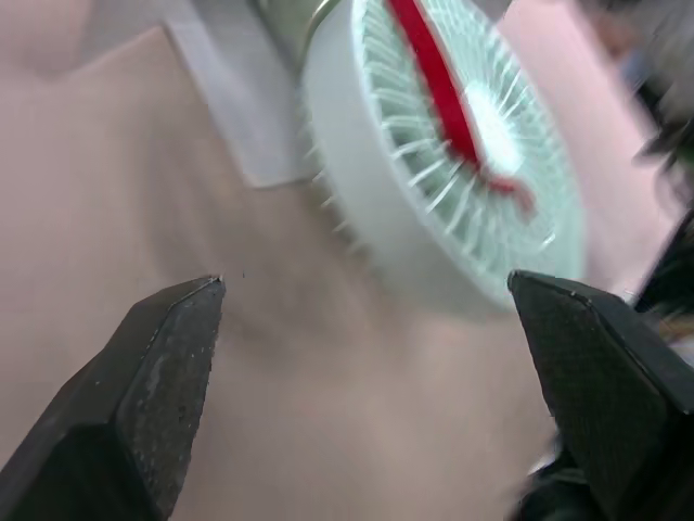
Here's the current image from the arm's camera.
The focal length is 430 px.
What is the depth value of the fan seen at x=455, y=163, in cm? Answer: 14 centimetres
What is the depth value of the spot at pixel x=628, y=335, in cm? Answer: 6 centimetres
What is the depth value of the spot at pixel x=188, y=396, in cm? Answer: 8 centimetres
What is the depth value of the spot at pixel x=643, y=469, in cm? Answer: 6 centimetres
